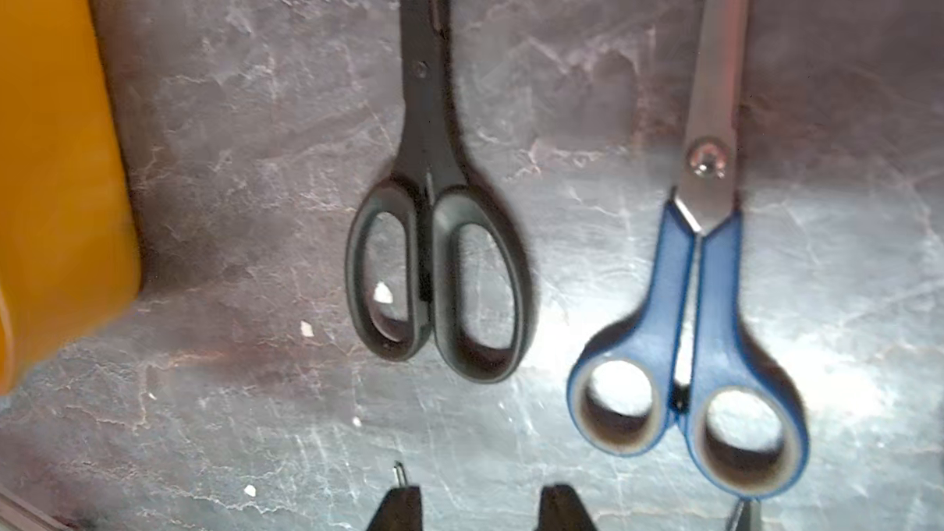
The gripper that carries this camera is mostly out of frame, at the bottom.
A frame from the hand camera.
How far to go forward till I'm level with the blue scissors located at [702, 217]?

Around 63 millimeters to go.

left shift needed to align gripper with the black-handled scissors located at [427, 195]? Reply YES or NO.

YES.

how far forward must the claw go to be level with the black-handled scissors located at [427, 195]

Roughly 99 millimeters.

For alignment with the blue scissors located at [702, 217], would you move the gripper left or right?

Looks like right.

